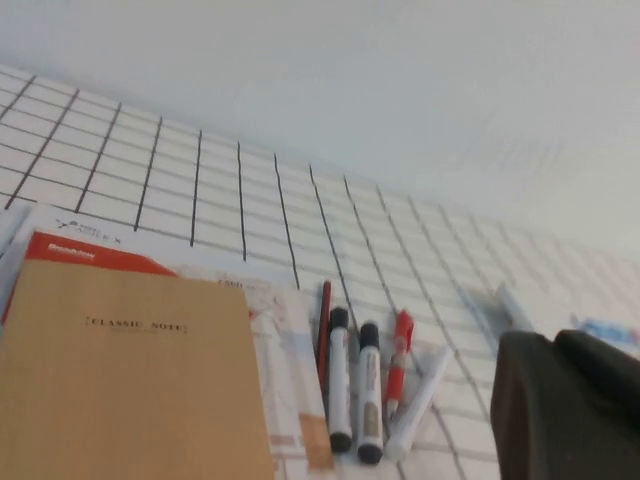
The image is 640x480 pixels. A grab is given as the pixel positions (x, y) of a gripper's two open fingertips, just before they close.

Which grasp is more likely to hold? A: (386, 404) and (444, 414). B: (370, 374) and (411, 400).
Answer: A

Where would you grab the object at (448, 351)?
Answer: [[400, 386], [442, 412]]

